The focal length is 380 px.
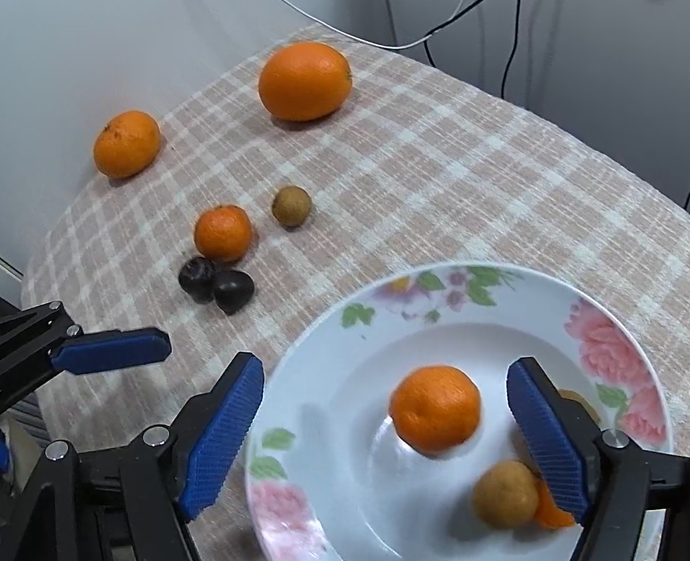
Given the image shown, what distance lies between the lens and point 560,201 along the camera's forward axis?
0.203m

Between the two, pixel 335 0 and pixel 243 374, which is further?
pixel 335 0

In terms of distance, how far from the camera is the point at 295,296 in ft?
0.718

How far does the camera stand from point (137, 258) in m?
0.267

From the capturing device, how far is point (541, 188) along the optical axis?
21.0cm

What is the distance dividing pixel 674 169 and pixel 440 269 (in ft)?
1.096

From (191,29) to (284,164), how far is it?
0.753ft

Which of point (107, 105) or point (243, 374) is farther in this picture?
point (107, 105)

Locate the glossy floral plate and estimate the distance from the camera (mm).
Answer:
(613,339), 132 mm

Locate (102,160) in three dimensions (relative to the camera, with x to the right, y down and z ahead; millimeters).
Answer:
(-238, -110, 298)

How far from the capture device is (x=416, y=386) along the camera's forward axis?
0.475 ft

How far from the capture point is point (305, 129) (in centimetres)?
29.1

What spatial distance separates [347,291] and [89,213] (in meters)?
0.297

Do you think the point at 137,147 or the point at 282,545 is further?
the point at 137,147

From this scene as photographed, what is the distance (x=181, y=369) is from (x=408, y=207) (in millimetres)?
172

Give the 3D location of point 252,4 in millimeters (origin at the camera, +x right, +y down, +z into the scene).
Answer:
(-117, -315, 345)

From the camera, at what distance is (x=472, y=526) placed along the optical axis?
13.5 centimetres

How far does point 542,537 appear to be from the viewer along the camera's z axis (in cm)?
11.9
